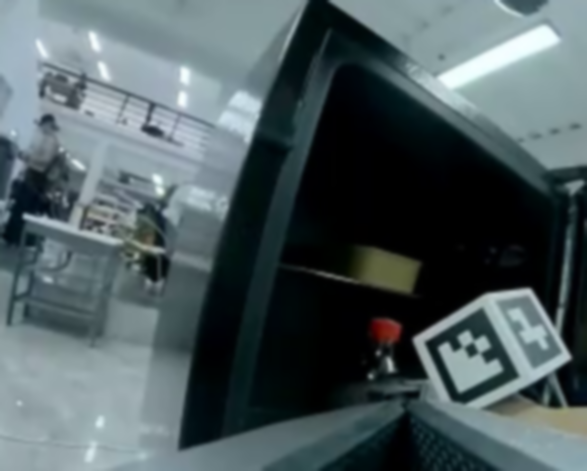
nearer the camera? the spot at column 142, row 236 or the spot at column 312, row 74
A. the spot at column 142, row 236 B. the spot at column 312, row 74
B. the spot at column 312, row 74
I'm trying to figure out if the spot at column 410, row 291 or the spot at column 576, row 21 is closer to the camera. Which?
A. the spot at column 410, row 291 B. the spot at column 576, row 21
A. the spot at column 410, row 291
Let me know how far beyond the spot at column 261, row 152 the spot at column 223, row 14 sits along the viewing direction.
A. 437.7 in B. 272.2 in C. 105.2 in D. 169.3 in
C. 105.2 in
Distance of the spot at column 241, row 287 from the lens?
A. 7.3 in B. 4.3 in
A. 7.3 in
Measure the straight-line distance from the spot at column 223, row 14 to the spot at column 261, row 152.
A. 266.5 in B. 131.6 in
B. 131.6 in
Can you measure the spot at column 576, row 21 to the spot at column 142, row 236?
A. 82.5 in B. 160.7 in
B. 160.7 in
